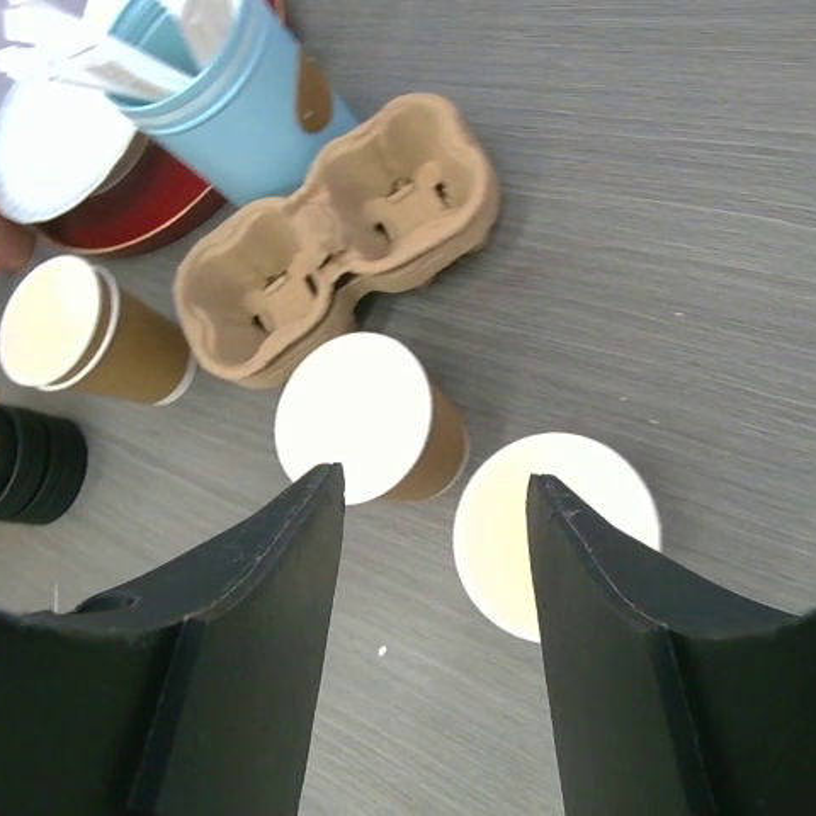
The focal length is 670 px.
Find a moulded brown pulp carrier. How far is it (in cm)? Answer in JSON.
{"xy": [398, 196], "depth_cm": 43.3}
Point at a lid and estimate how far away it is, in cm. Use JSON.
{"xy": [357, 407], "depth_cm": 33.8}
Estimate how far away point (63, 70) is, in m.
0.34
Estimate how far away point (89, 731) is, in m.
0.05
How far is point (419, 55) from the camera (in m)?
0.50
